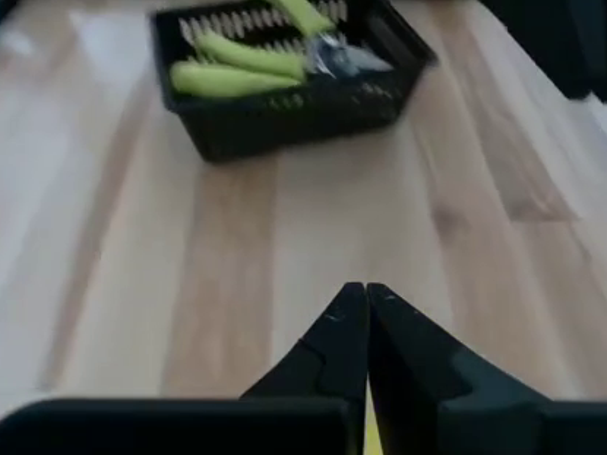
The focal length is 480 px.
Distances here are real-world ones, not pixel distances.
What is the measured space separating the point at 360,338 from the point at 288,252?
0.573 feet

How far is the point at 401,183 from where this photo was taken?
11.09 inches

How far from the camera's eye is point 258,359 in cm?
21.3

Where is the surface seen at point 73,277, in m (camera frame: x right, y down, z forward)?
(-0.115, 0.025, 0.243)

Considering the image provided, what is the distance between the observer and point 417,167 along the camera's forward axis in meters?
0.291

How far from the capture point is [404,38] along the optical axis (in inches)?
11.50

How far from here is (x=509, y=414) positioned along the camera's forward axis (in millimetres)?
42

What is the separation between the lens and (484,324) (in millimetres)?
222

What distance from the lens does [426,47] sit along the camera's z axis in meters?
0.277

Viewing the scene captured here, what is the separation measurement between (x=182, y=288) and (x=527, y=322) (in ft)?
0.549

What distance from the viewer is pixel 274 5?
318mm

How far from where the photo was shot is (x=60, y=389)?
0.675ft

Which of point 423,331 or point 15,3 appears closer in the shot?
point 423,331

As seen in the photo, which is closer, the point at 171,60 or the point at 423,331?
the point at 423,331

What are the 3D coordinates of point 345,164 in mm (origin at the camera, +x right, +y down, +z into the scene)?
(27, -39, 293)

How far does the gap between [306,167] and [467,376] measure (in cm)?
23.5

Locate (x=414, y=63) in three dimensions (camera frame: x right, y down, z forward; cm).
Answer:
(6.6, -9.6, 27.6)

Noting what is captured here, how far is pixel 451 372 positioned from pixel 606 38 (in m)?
0.092

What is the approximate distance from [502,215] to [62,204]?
9.85 inches

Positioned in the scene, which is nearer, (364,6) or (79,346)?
(79,346)

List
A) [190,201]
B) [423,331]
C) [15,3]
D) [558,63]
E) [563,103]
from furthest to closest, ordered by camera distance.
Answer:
[15,3] → [563,103] → [190,201] → [558,63] → [423,331]

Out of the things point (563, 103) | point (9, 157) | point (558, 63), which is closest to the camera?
point (558, 63)

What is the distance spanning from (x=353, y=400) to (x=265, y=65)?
0.269 metres
